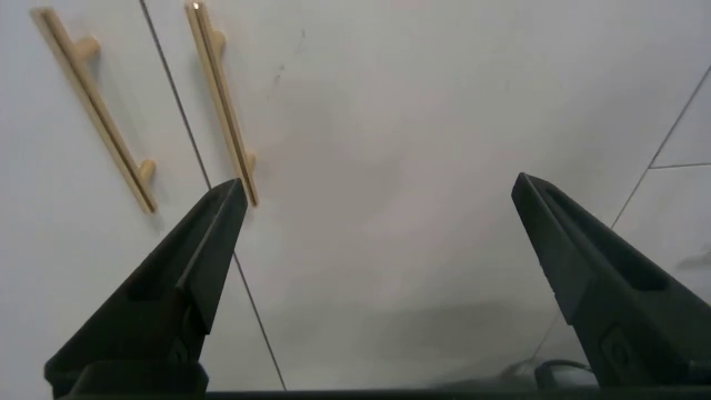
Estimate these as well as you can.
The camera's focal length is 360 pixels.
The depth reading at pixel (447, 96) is 24.2 centimetres.
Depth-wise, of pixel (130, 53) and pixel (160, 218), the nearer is pixel (130, 53).
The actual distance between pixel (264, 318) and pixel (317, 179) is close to 21.1 centimetres.
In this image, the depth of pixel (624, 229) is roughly 36.3 centimetres.
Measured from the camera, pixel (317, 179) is 27.9 centimetres away.
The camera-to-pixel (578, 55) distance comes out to 23.0 centimetres.
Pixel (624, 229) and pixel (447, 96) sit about 26.3 centimetres from each other.
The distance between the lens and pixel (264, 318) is 41.1 centimetres.
